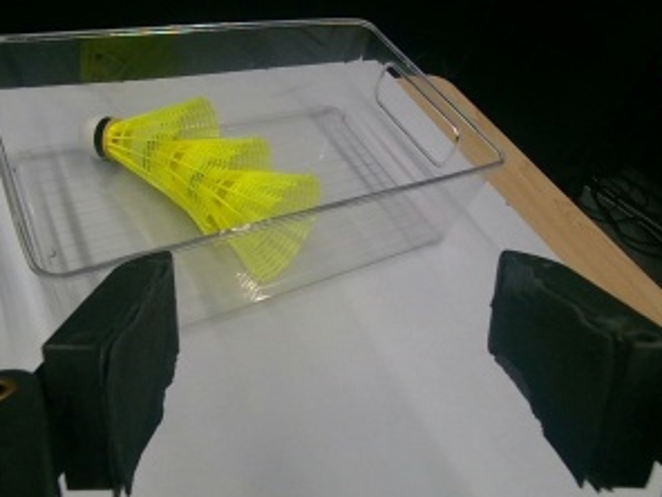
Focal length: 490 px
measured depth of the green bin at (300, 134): not visible
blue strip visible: no
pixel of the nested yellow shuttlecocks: (204, 171)
